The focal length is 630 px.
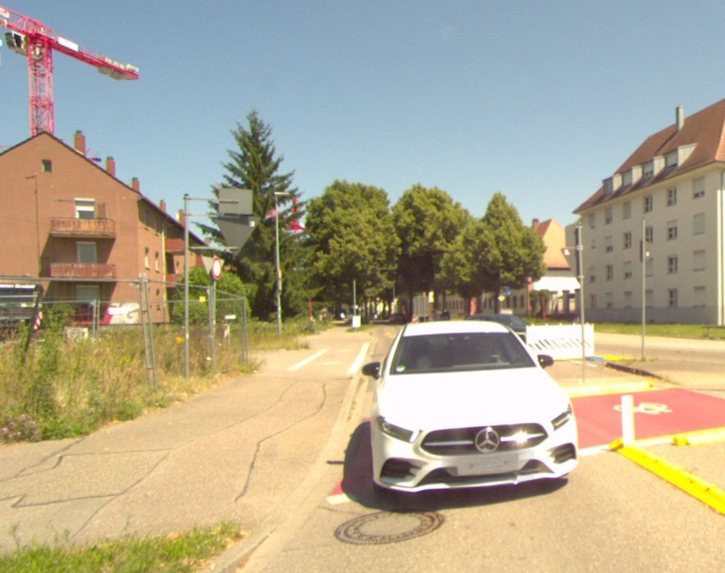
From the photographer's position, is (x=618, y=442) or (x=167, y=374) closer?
(x=618, y=442)

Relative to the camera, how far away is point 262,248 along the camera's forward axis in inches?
2291

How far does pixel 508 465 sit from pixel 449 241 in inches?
2606

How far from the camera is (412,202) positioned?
262 ft

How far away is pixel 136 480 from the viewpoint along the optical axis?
741 centimetres

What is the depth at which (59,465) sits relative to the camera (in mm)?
8298

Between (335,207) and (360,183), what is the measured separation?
4.37 metres

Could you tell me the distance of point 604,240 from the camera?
2302 inches

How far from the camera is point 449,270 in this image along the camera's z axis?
62.6m

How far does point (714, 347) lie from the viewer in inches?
906

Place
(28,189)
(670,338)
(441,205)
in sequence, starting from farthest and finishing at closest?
(441,205) → (28,189) → (670,338)

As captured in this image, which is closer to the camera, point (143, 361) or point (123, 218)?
point (143, 361)

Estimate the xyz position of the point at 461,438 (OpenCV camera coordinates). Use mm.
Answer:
(775, 1174, 4840)

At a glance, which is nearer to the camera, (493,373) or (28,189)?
(493,373)

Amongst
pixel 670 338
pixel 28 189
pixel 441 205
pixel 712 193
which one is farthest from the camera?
pixel 441 205

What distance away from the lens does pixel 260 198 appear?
190ft

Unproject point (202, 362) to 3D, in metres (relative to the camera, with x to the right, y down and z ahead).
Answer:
(-2.87, 1.55, 14.23)

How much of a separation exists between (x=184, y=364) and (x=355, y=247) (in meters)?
56.1

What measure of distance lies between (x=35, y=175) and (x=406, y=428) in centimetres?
4755

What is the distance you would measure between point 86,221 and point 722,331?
1554 inches

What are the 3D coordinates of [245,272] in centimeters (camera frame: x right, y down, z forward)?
(-855, -98, 5873)

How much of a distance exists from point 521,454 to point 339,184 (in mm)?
80456

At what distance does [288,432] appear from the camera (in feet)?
31.3
